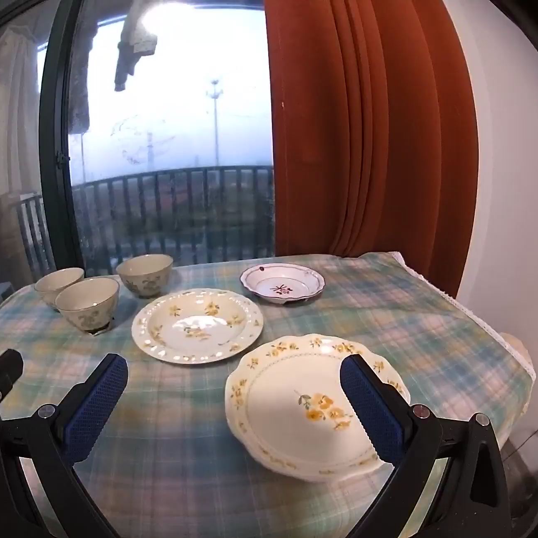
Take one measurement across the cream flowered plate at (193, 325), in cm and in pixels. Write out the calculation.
True size: about 19.9 cm
Edges: (133, 338), (261, 314)
Apparent size = sqrt((261 - 133)^2 + (338 - 314)^2) = 130 px
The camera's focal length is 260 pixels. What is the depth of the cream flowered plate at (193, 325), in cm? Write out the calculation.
Distance from the camera = focal length * true size / apparent size = 260 * 19.9 / 130 = 39.8 cm
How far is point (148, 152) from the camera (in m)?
0.674
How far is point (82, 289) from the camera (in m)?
0.430
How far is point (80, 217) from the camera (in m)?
0.730
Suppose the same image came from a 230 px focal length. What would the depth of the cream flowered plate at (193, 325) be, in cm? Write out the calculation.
Distance from the camera = focal length * true size / apparent size = 230 * 19.9 / 130 = 35.2 cm
